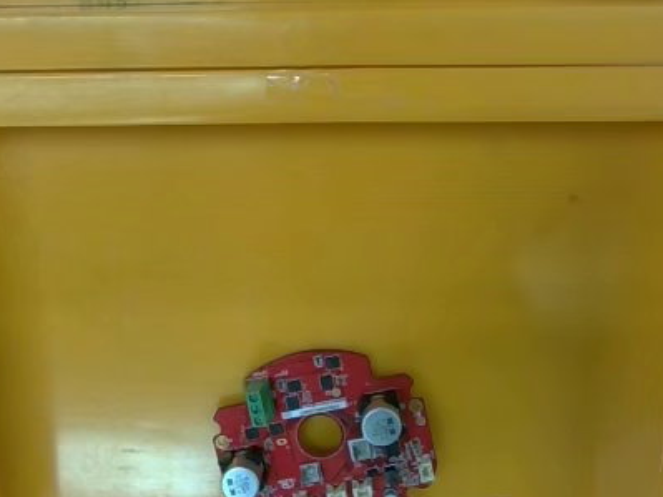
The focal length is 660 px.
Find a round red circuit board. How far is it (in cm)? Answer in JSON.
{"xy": [324, 449], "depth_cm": 28.1}
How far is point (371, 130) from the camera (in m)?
0.248
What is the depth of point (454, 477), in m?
0.290
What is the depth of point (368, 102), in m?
0.183
